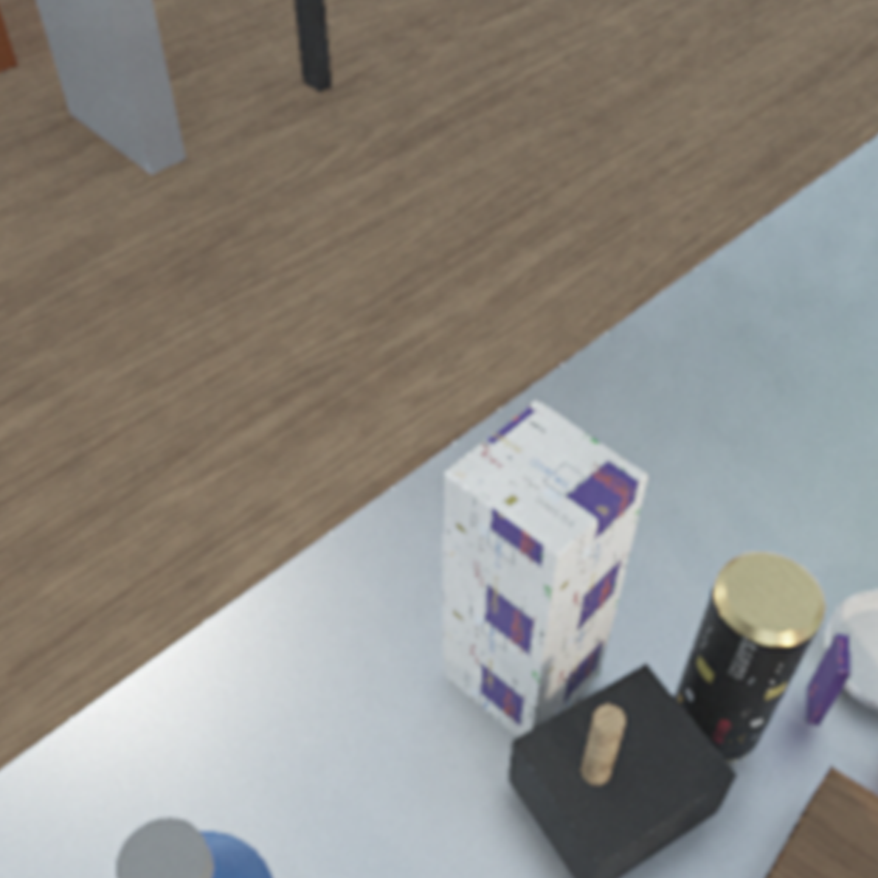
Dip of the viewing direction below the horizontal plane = 48 degrees
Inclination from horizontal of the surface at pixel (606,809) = 0 degrees
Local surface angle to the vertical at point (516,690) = 0 degrees
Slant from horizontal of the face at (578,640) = 90 degrees
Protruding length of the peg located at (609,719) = 5.6cm
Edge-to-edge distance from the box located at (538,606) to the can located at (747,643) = 4.4cm
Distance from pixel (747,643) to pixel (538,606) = 9.9cm
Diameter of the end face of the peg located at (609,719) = 1.4cm
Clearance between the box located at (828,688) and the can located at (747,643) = 2.7cm
